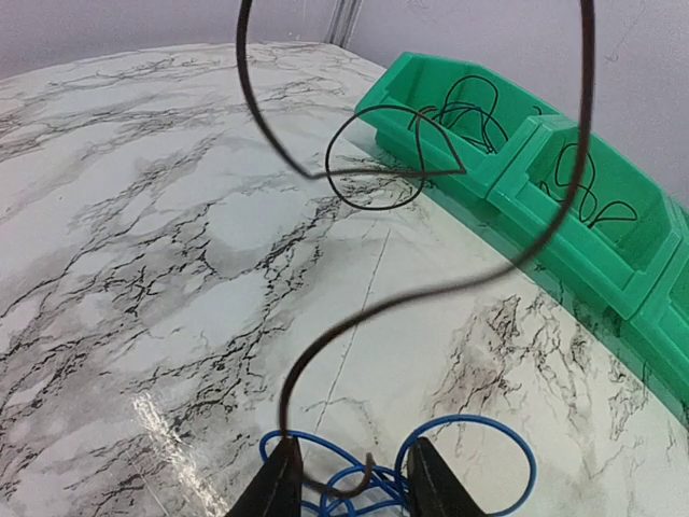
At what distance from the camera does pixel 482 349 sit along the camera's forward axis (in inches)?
6.47

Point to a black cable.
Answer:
(588, 85)

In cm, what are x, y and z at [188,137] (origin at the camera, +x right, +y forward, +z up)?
(-11.3, 22.6, 9.0)

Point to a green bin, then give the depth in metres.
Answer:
(495,189), 0.212 metres

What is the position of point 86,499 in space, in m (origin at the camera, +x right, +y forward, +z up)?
(-0.082, 0.075, -0.072)

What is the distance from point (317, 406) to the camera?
4.89 inches

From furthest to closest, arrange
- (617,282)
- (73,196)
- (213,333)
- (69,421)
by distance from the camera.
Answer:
(617,282) → (73,196) → (213,333) → (69,421)

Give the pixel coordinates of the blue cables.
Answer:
(474, 418)

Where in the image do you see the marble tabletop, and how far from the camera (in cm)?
[162,269], 14.6 cm

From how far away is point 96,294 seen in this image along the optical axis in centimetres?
12.6

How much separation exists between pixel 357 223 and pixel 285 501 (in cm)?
15.6

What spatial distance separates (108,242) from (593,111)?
0.535 m

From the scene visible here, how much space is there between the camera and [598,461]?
0.131 metres

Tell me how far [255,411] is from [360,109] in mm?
222

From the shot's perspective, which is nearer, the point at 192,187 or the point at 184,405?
the point at 184,405

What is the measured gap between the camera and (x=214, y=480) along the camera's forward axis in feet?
0.312

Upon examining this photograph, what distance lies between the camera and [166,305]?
0.441 ft

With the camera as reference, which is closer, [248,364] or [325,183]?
[248,364]

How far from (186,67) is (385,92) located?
23.2cm

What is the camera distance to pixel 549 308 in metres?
0.202

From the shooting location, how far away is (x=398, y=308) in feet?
0.554
